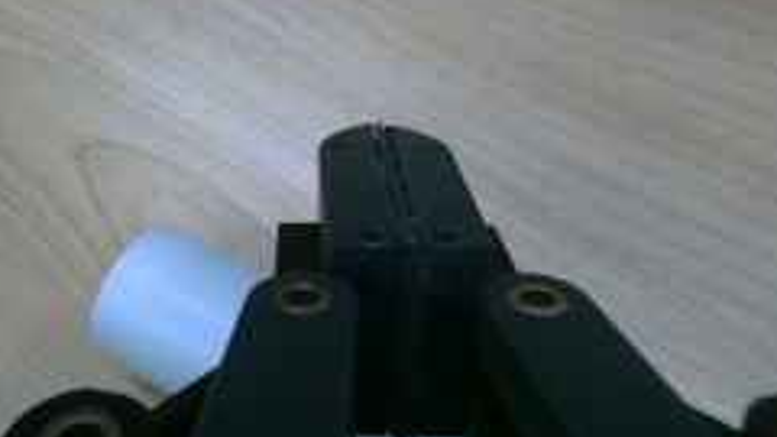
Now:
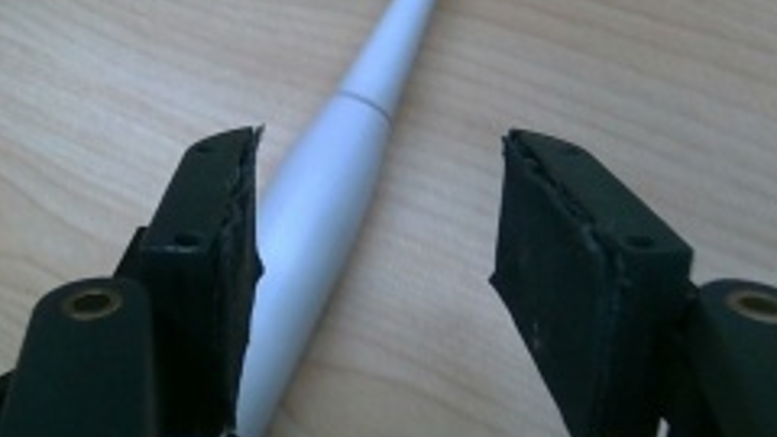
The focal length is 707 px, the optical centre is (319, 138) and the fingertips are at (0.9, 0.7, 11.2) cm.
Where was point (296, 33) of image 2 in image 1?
[655, 75]
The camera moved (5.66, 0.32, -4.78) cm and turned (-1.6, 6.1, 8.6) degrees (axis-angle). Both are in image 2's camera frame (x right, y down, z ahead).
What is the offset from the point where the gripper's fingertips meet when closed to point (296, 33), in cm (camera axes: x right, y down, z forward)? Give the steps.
Same point in image 1: (655, 75)
Lens distortion: small
Corrected for the turn = (655, 75) rotated by (1.6, -6.1, -8.6) degrees = (554, 16)
Shift in x = 554 − 296 = 258 px
Pixels from centre = 554 − 319 = 235 px
Depth = (focal length × move right − pixels from centre × move ahead) / shift = (707 × 5.66 − 235 × (-4.78)) / 258 = (4001.62 − (-1123.3)) / 258 = 5124.92 / 258 = 19.9 cm
Right of the camera = (x − centre x) × depth / focal length = (296 − 319) × 19.9 / 707 = -0.6 cm
Down from the camera = (y − centre y) × depth / focal length = (33 − 138) × 19.9 / 707 = -3.0 cm
From the fingertips = (right, down, depth) − fingertips = (-0.6, -3.0, 19.9) − (0.9, 0.7, 11.2) = (-1.5, -3.7, 8.7) cm
Between the fingers? no
